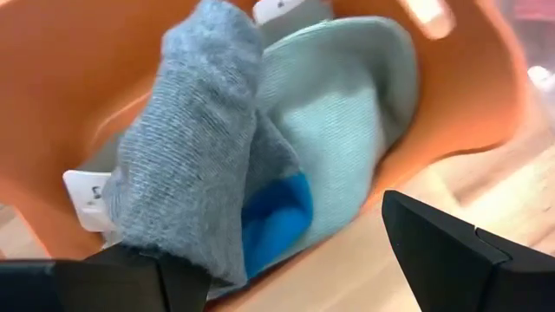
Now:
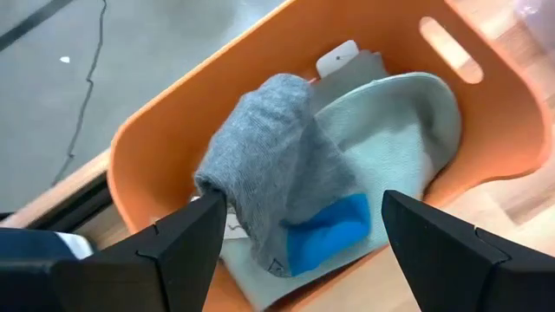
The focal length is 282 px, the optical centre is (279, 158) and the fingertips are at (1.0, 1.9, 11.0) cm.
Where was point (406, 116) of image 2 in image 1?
[358, 76]
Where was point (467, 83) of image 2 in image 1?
[432, 38]
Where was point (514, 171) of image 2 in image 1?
[481, 143]
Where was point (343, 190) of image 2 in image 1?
[280, 168]
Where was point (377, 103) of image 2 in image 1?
[325, 55]
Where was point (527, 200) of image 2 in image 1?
[472, 181]
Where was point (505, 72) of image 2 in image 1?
[480, 25]
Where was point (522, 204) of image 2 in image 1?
[467, 186]
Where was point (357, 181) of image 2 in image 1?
[298, 156]
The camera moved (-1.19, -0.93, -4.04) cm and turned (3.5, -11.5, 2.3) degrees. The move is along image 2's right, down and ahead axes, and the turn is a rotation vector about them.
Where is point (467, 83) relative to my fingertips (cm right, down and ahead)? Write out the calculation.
Match in image 1: (432, 38)
Lens distortion: small
Corrected for the turn = (432, 38) rotated by (-3.5, 11.5, -2.3) degrees = (504, 35)
Shift in y = 35 - 83 = -48 px
Pixels from centre = 35 - 158 = -123 px
Depth = (focal length * move down - pixels from centre * move ahead) / shift = (282 * (-0.93) - (-123) * (-4.04)) / (-48) = (-262.26 - 496.92) / (-48) = -759.18 / (-48) = 15.8 cm
Right of the camera ~ 10.7 cm
Down from the camera ~ -4.2 cm
Offset = (right, down, depth) - fingertips = (10.7, -4.2, 15.8) - (1.0, 1.9, 11.0) = (9.7, -6.1, 4.8) cm
If I closed now, would that point be between the fingertips? no
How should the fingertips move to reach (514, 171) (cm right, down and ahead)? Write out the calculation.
Match in image 1: (481, 143)
Lens distortion: small
Corrected for the turn = (481, 143) rotated by (-3.5, 11.5, -2.3) degrees = (581, 148)
Shift in x = 581 - 514 = 67 px
Pixels from centre = 581 - 279 = 302 px
Depth = (focal length * move right - pixels from centre * move ahead) / shift = (282 * (-1.19) - 302 * (-4.04)) / 67 = (-335.58 - (-1220.08)) / 67 = 884.5 / 67 = 13.2 cm
Right of the camera ~ 11.2 cm
Down from the camera ~ 0.6 cm
Offset = (right, down, depth) - fingertips = (11.2, 0.6, 13.2) - (1.0, 1.9, 11.0) = (10.2, -1.3, 2.2) cm
If I closed now, would that point be between the fingertips? no
